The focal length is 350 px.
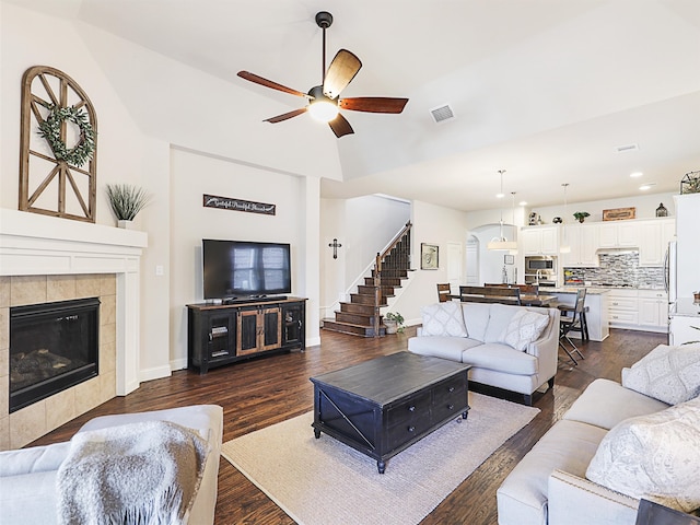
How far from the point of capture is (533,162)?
519 cm

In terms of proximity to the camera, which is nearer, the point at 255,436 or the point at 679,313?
the point at 255,436

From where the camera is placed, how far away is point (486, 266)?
34.3 feet

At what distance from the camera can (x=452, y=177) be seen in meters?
6.04

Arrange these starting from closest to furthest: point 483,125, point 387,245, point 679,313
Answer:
1. point 679,313
2. point 483,125
3. point 387,245

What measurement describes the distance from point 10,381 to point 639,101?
5.81 meters

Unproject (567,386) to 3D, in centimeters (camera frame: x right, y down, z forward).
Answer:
(236, 135, 383)

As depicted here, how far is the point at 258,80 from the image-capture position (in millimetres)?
2771

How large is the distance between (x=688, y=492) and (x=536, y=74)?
368 centimetres

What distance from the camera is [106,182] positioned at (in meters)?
3.64

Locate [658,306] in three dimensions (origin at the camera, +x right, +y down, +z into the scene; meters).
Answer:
(6.08, 0.87, 6.93)

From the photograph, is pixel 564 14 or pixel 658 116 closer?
pixel 564 14

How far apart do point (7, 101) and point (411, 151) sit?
428cm

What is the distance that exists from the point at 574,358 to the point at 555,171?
291cm

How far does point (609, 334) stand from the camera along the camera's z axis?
268 inches

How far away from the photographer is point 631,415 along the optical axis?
2.00 metres

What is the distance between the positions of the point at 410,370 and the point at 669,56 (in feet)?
11.4

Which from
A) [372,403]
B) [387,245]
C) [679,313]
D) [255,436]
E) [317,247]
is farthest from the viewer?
[387,245]

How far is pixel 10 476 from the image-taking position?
3.31 ft

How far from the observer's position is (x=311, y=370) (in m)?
4.45

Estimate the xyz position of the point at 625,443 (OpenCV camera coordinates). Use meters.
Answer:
(0.89, 0.58, 1.13)

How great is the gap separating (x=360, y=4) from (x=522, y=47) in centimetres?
162

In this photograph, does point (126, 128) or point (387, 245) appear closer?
point (126, 128)
